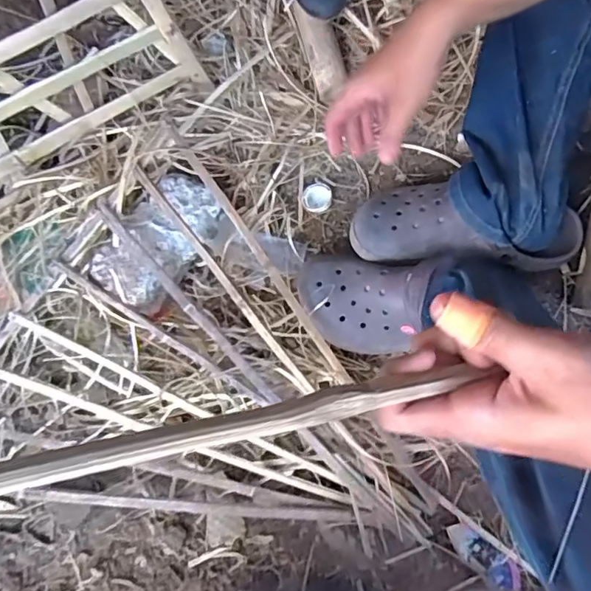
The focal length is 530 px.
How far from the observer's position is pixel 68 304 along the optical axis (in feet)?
2.184

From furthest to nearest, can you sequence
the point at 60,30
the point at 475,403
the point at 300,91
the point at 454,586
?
the point at 300,91 → the point at 454,586 → the point at 60,30 → the point at 475,403

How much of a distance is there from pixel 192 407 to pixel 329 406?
44.0 centimetres

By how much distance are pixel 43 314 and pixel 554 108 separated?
2.040 feet

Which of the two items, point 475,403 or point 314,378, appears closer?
point 475,403

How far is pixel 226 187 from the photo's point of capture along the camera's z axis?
704 mm

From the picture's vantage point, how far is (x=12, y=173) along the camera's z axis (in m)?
0.674

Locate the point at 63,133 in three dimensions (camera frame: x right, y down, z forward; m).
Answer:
(-0.275, -0.198, 0.657)

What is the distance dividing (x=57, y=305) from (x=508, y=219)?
1.735 feet

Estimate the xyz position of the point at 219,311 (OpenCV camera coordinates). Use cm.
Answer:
(-9.0, 1.5, 68.3)

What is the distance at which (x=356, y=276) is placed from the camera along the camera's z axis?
61.3 cm

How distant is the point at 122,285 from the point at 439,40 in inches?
17.15

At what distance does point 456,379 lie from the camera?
0.249 metres

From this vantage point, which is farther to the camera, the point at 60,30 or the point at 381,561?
the point at 381,561

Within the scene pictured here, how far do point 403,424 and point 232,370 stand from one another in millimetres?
410

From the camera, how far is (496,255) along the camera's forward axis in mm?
603

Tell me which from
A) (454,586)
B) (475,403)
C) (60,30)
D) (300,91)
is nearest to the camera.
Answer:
(475,403)

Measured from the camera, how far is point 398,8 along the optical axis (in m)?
0.697

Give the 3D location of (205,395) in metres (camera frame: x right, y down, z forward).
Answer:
(-0.099, 0.109, 0.655)

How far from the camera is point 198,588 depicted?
2.138 ft

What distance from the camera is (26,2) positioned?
63.3 cm

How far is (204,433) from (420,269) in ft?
1.333

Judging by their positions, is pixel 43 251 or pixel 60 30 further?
pixel 43 251
